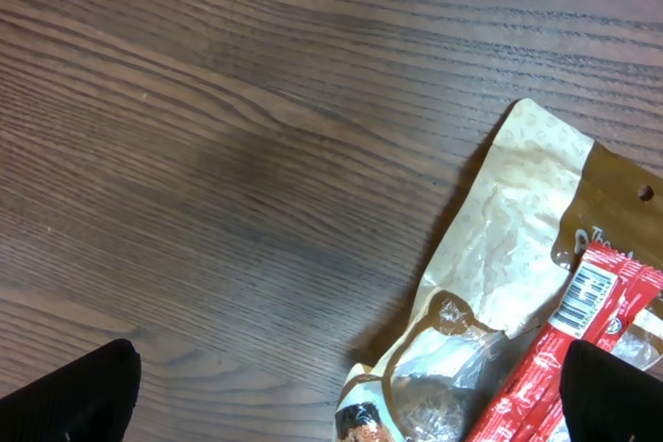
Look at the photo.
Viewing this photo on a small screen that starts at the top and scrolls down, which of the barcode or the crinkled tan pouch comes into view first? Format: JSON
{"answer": "the crinkled tan pouch"}
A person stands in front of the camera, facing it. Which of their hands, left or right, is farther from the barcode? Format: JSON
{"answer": "right"}
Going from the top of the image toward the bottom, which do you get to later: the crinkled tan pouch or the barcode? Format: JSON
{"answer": "the barcode"}
